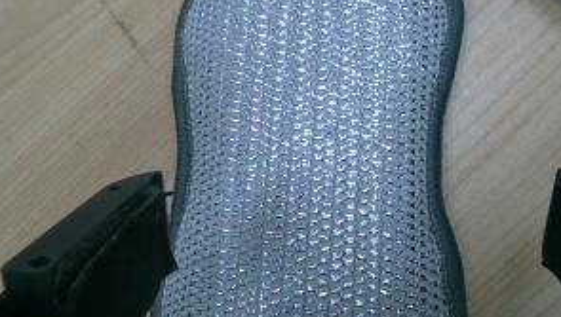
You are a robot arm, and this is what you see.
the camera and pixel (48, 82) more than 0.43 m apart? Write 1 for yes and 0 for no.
0
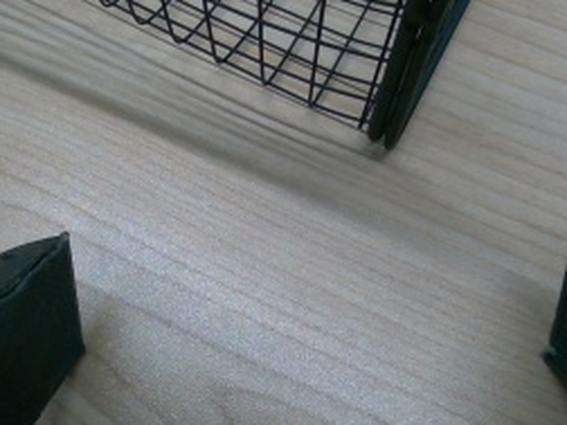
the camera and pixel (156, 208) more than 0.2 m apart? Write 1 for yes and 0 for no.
0
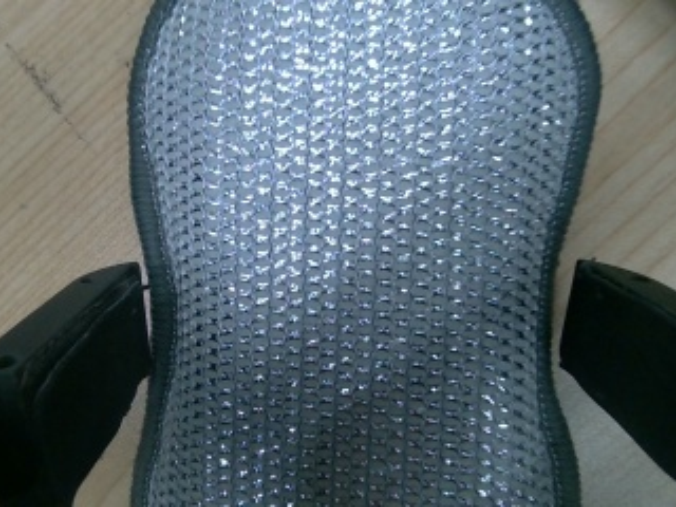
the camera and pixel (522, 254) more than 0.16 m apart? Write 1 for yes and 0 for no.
0
